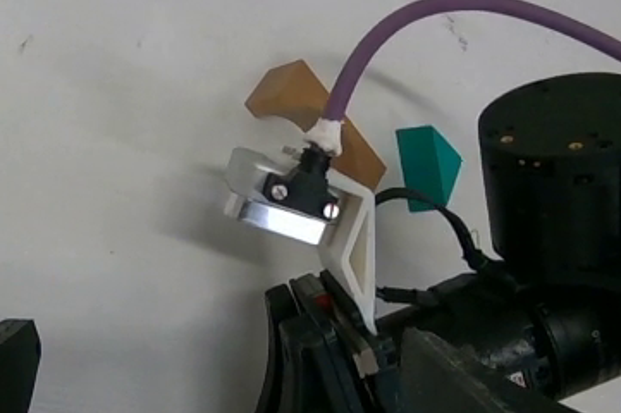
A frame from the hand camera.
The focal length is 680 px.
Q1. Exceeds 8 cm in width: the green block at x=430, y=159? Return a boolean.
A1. false

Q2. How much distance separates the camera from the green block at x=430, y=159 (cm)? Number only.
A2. 37.3

